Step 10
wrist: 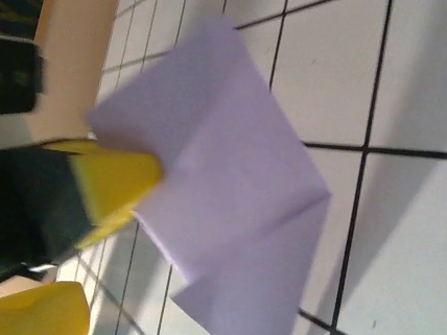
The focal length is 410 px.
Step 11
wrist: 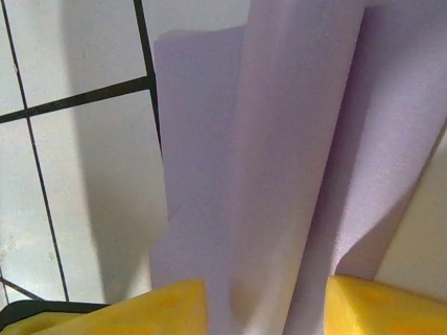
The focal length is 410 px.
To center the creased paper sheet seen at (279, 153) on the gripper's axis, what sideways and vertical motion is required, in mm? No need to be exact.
3 mm to the right, 32 mm up.
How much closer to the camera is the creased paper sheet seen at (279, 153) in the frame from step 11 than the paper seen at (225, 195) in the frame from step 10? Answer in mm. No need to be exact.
110 mm.
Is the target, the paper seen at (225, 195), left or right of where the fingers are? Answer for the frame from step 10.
Left.
